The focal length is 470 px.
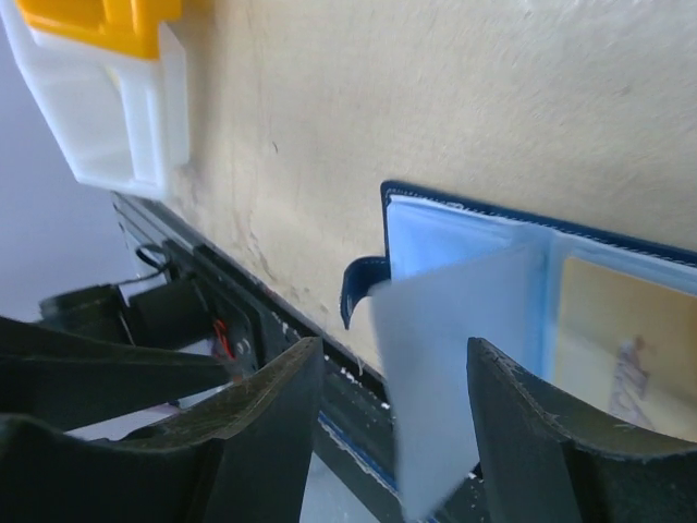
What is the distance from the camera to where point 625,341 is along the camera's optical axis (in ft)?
0.451

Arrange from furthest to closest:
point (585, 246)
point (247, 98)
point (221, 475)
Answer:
point (247, 98)
point (585, 246)
point (221, 475)

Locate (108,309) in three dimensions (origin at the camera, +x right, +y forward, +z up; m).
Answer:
(-0.190, 0.396, -0.039)

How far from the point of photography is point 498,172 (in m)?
0.160

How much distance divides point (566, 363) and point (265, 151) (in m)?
0.213

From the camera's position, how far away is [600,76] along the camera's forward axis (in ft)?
0.401

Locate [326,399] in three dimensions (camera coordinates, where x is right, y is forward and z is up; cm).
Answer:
(-1.5, 33.6, -9.7)

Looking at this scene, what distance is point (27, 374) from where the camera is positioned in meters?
0.154

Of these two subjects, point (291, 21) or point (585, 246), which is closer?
point (585, 246)

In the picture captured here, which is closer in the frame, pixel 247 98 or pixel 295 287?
pixel 247 98

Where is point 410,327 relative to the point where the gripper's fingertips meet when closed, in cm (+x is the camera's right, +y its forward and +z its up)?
(0.5, -0.3, 0.8)

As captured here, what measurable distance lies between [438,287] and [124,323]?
341mm

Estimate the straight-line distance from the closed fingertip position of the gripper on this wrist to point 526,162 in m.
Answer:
0.075

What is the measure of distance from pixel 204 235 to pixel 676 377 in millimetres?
393

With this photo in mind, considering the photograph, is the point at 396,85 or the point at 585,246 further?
the point at 396,85

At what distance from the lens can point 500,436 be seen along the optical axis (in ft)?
0.307

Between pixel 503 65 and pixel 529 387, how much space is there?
10.2 cm

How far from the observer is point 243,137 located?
312mm

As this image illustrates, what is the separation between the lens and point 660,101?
4.41 inches

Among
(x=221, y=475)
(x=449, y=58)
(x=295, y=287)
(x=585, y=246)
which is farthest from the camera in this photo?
(x=295, y=287)

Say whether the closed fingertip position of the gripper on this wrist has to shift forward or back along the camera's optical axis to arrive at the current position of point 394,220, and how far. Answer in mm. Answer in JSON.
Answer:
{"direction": "forward", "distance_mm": 52}

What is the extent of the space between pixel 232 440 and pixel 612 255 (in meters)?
0.116

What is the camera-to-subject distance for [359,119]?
0.692 feet

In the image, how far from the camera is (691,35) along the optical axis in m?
0.102

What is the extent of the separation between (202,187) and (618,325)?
346 mm

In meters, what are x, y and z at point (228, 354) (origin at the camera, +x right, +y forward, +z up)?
(-0.113, 0.462, -0.089)

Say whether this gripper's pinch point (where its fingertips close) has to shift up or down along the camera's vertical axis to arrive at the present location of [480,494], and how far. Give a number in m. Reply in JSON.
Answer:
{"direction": "down", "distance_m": 0.087}
